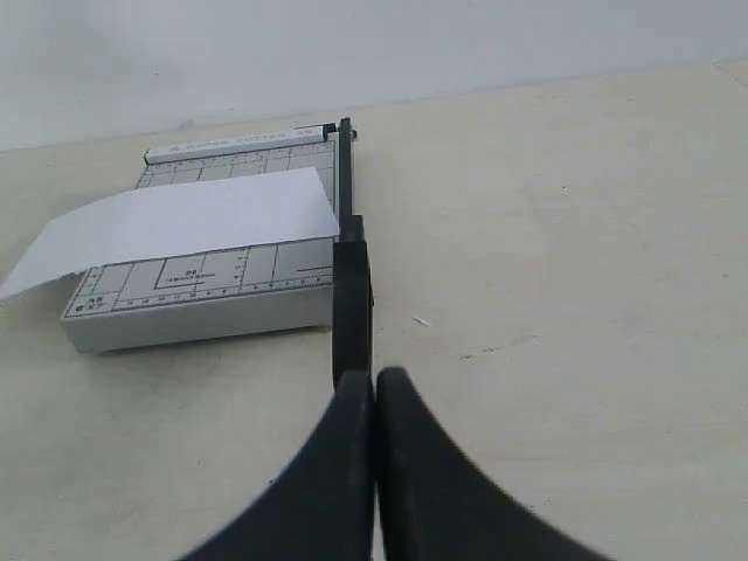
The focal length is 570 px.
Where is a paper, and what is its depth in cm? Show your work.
Position in the image: (167, 221)
Edges: (27, 251), (325, 196)
Size in pixels = sqrt((325 - 27)**2 + (251 - 196)**2) = 303 px
Real size ~ 24.5 cm
Depth = focal length * real size / size in pixels = 570 * 24.5 / 303 = 46.1 cm
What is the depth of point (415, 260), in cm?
43.0
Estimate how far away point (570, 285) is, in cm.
38.7
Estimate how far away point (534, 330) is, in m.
0.359
